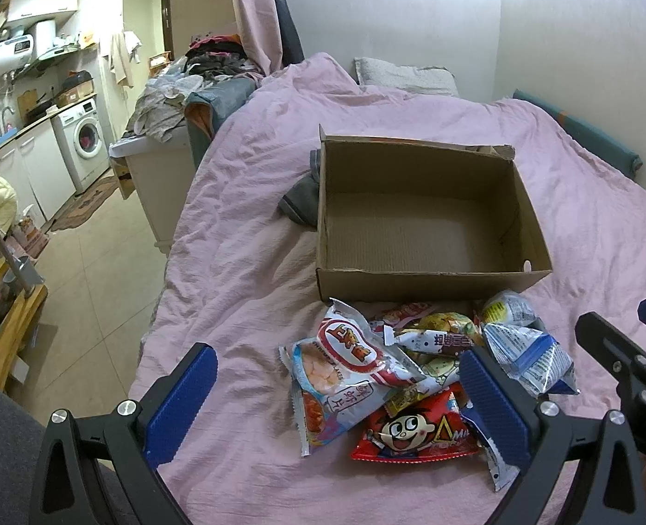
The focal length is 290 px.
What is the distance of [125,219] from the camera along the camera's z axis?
143.7 centimetres

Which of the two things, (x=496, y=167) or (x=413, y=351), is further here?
(x=496, y=167)

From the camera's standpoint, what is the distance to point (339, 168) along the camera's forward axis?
0.384 m

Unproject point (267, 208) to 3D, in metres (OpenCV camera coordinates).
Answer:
(-0.095, -0.093, 0.480)

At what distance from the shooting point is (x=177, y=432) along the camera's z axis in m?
0.072

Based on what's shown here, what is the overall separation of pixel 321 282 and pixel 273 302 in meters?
0.077

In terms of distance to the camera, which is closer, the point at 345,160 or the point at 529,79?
the point at 345,160

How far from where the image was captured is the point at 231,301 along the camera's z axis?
0.333 meters

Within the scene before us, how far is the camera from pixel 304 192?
1.516ft

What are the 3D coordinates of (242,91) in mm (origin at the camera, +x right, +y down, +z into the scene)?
(-222, -459, 649)

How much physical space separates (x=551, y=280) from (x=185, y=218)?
23.85 inches

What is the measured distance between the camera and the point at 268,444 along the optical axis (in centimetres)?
21.6

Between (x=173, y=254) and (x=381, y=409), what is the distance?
1.182 ft

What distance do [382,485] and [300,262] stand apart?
29.3cm

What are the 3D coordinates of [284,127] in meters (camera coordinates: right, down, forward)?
(-0.102, -0.343, 0.669)

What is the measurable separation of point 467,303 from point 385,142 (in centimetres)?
23.1

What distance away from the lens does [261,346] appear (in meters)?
0.290

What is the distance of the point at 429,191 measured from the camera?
41.8 centimetres

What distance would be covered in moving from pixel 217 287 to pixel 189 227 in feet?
0.443

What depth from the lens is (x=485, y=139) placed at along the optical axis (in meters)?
0.762

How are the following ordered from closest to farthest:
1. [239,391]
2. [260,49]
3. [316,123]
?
[239,391] < [316,123] < [260,49]

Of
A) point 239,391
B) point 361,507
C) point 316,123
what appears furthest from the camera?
point 316,123
